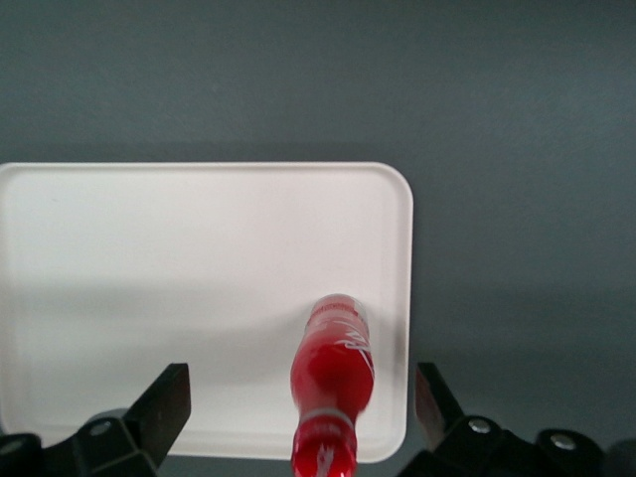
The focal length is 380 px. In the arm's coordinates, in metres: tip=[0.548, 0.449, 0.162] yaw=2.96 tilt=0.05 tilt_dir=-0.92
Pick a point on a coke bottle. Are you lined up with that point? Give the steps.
Coke bottle: at (334, 362)
Where the gripper would land: (320, 279)
Gap right in the picture ≈ 0.013 m
Gap up in the picture ≈ -0.020 m
Picture right, in the arm's axes = (cos(yaw), sin(yaw)) = (cos(2.96), sin(2.96)) = (-0.984, 0.181)
Picture up, in the arm's axes = (-sin(yaw), cos(yaw)) = (-0.181, -0.984)
Move = gap right * picture right + gap up * picture up = 0.013 * (-0.984, 0.181) + (-0.020) * (-0.181, -0.984) = (-0.009, 0.022) m
Goal = tip + move = (0.548, 0.449) + (-0.009, 0.022) = (0.539, 0.471) m
Length of the move = sqrt((-0.009)^2 + 0.022^2) = 0.024 m
Lined up (within 0.02 m)? 0.024 >= 0.02, so no
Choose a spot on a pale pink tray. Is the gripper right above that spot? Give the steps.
Pale pink tray: at (150, 258)
Where the gripper would land: (320, 279)
Gap right in the picture ≈ -0.153 m
Gap up in the picture ≈ 0.021 m
Picture right, in the arm's axes = (cos(yaw), sin(yaw)) = (cos(2.96), sin(2.96)) = (-0.984, 0.181)
Picture up, in the arm's axes = (-sin(yaw), cos(yaw)) = (-0.181, -0.984)
Move = gap right * picture right + gap up * picture up = -0.153 * (-0.984, 0.181) + 0.021 * (-0.181, -0.984) = (0.147, -0.048) m
Goal = tip + move = (0.548, 0.449) + (0.147, -0.048) = (0.695, 0.401) m
Length of the move = sqrt(0.147^2 + (-0.048)^2) = 0.155 m
Lined up (within 0.02 m)? 0.155 >= 0.02, so no
